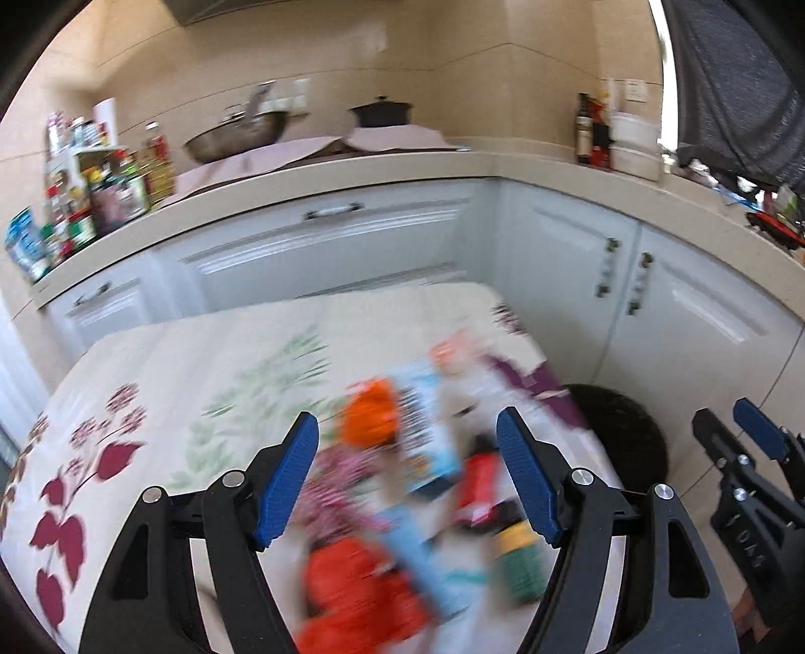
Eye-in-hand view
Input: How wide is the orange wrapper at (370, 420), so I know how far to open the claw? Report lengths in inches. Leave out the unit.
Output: 1.7
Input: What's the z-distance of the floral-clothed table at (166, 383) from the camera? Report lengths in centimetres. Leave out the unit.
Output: 28.7
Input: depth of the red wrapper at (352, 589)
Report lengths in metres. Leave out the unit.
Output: 0.108
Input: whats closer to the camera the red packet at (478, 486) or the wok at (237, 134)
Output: red packet
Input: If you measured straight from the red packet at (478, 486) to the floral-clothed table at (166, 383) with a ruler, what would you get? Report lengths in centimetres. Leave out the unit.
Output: 35.6
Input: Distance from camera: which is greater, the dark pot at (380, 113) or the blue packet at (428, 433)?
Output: dark pot
